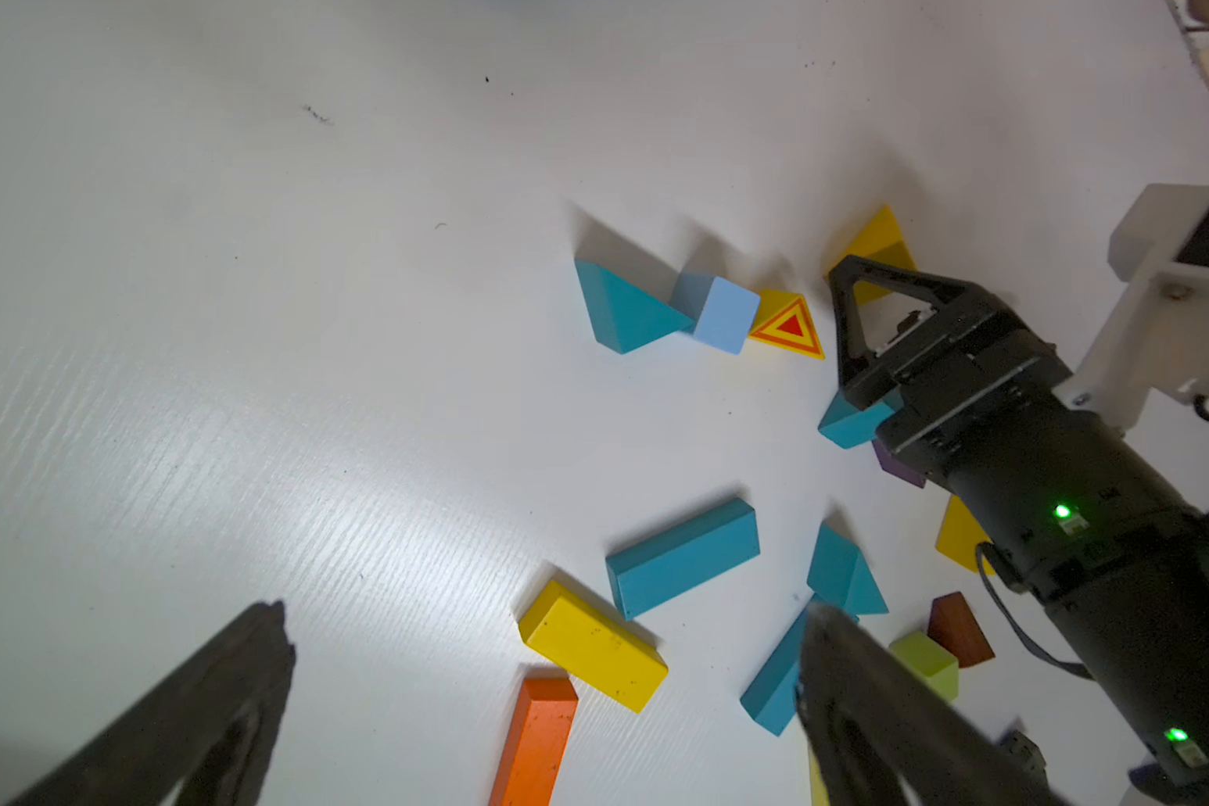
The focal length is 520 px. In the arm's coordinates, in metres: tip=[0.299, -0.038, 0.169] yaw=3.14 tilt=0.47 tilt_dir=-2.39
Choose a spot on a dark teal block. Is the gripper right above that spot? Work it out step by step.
Dark teal block: at (658, 569)
Where the gripper would land: (424, 401)
Offset right in the image ≈ 0.117 m
Offset up in the image ≈ -0.096 m
Image right, in the arm's axes = (cos(yaw), sin(yaw)) = (cos(3.14), sin(3.14)) = (-1.000, 0.002)
Image up, in the arm's axes = (-sin(yaw), cos(yaw)) = (-0.002, -1.000)
Move = offset right × image right + offset up × image up = 0.117 × (-1.000, 0.002) + (-0.096) × (-0.002, -1.000) = (-0.117, 0.096) m
Goal = tip + move = (0.299, -0.038) + (-0.117, 0.096) = (0.182, 0.058) m
Distance to move = √((-0.117)² + 0.096²) = 0.151 m
Lined up (within 0.02 m)? 0.151 ≥ 0.02, so no
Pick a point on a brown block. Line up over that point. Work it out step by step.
Brown block: at (955, 632)
Where the gripper would land: (424, 401)
Offset right in the image ≈ 0.366 m
Offset up in the image ≈ -0.191 m
Image right, in the arm's axes = (cos(yaw), sin(yaw)) = (cos(3.14), sin(3.14)) = (-1.000, 0.002)
Image up, in the arm's axes = (-sin(yaw), cos(yaw)) = (-0.002, -1.000)
Move = offset right × image right + offset up × image up = 0.366 × (-1.000, 0.002) + (-0.191) × (-0.002, -1.000) = (-0.366, 0.192) m
Goal = tip + move = (0.299, -0.038) + (-0.366, 0.192) = (-0.067, 0.154) m
Distance to move = √((-0.366)² + 0.192²) = 0.413 m
Lined up to begin with (within 0.02 m)? 0.413 ≥ 0.02, so no
